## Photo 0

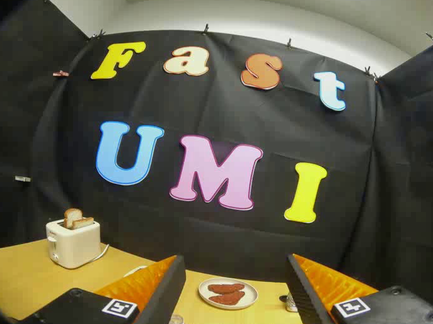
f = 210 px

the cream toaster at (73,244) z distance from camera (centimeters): 49.4
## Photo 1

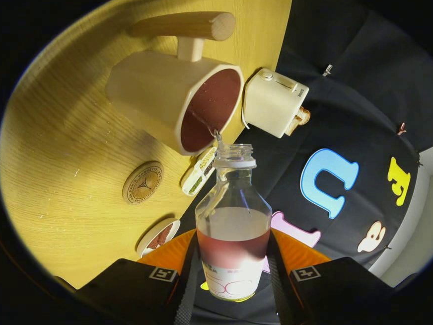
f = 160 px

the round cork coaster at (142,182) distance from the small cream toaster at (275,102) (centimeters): 35.3
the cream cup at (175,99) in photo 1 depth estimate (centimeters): 8.5
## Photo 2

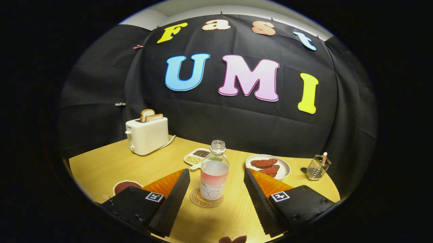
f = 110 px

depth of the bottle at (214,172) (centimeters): 17.7
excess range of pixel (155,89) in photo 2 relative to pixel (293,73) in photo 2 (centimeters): 20.2
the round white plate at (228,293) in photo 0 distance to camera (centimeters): 55.1
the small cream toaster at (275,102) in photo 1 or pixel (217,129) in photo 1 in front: pixel (217,129) in photo 1
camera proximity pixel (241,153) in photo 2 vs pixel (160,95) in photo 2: pixel (241,153) in photo 2
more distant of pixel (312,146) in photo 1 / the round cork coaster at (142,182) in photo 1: pixel (312,146) in photo 1
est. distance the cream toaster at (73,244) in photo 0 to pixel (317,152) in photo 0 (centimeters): 103.8
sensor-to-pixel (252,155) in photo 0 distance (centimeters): 84.6
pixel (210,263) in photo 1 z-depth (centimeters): 10.7
